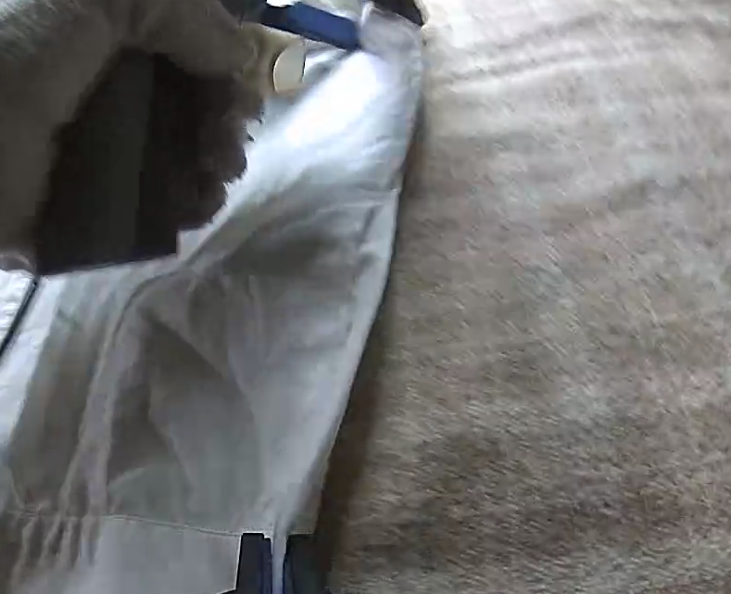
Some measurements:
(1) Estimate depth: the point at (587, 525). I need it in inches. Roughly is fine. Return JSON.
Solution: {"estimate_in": 5}
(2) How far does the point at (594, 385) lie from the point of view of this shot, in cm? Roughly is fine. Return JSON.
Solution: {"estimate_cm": 14}
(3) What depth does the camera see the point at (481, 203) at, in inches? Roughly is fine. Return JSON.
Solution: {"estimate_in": 8}
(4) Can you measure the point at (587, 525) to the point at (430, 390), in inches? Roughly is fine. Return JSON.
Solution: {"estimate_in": 2}
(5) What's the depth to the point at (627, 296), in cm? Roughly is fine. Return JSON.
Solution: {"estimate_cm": 16}
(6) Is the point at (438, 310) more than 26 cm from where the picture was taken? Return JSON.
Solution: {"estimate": false}
